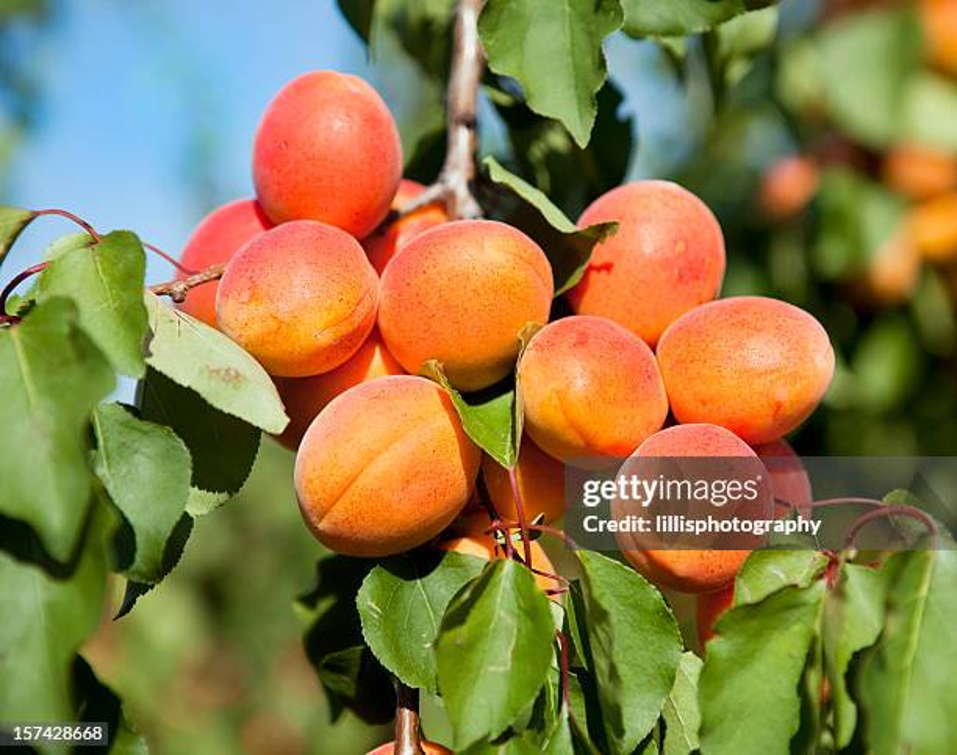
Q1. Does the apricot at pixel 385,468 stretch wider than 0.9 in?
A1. Yes.

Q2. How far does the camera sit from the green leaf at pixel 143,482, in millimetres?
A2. Estimated at 396 mm.

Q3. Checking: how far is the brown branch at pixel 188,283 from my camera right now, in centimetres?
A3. It's roughly 46.8 cm from the lens.

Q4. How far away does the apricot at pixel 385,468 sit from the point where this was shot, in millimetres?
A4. Estimated at 429 mm.

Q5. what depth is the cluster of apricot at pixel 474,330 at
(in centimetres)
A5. It's about 44.6 cm away.

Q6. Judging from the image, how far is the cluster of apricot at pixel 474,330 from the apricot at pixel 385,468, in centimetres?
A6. Roughly 4.7 cm in a straight line.

